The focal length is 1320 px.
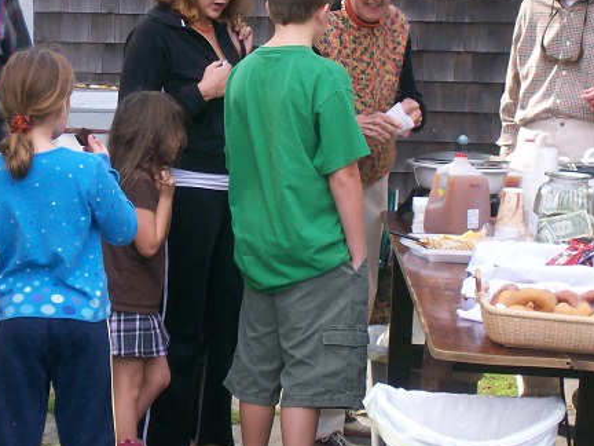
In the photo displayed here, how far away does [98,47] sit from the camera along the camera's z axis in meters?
7.33

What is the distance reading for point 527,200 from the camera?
159 inches

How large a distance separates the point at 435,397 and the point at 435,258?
0.58 meters

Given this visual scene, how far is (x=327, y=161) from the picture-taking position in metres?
3.59

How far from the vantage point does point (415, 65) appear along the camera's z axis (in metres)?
7.24

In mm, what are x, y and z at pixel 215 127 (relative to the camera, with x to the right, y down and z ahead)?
(-257, -300, 4135)

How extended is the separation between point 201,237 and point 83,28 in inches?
138

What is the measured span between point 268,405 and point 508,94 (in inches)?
74.3

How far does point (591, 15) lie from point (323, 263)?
1.65 metres

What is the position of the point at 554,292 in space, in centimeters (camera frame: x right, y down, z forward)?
(57, 15, 293)

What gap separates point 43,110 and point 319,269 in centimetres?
95

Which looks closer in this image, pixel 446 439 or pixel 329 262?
pixel 446 439

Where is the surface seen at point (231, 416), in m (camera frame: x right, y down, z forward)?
(-0.25, 0.73, 5.01)

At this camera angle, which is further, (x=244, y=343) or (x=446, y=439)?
(x=244, y=343)

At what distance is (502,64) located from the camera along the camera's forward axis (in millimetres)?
7262

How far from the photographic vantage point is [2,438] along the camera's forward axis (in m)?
3.19

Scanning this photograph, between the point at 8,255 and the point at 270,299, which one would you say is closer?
the point at 8,255

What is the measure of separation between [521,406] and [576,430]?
0.85 feet

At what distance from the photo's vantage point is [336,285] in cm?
372

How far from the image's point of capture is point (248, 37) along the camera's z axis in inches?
169

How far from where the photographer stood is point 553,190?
3695 millimetres
